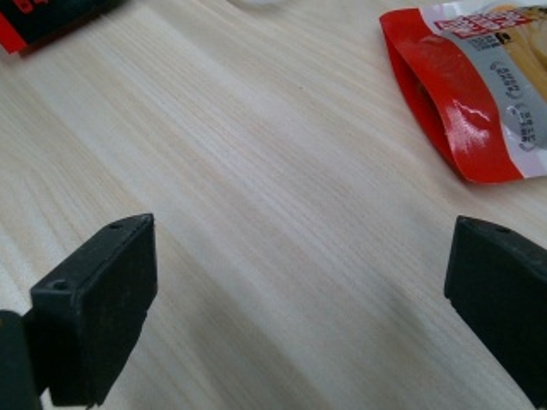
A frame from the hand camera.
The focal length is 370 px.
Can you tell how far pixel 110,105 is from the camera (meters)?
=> 0.153 m
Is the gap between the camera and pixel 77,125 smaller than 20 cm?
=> yes
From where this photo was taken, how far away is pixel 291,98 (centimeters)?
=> 15.4 cm
